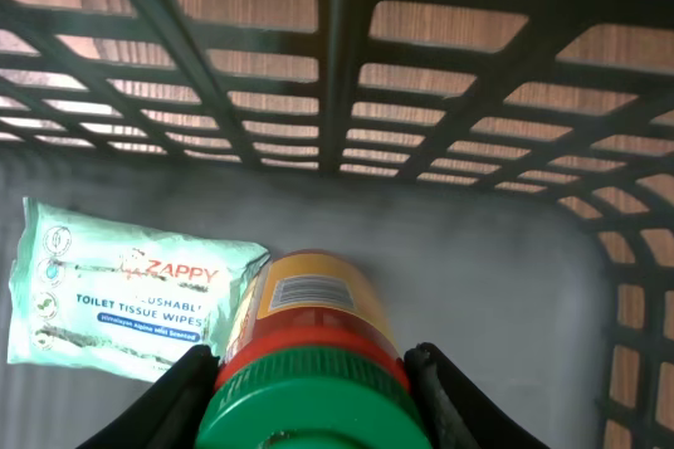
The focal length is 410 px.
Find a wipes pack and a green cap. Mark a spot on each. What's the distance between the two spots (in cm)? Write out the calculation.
Wipes pack: pixel (127, 289), depth ≈ 18.4 cm
Green cap: pixel (311, 398), depth ≈ 5.6 cm
Difference in the image plane ≈ 8.4 cm
Depth difference = 18.4 − 5.6 = 12.8 cm
Distance = √(difference in the image plane² + depth difference²) = √(8.4² + 12.8²) = 15.3 cm
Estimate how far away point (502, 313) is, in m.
0.203
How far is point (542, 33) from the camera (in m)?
0.069
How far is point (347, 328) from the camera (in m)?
0.075
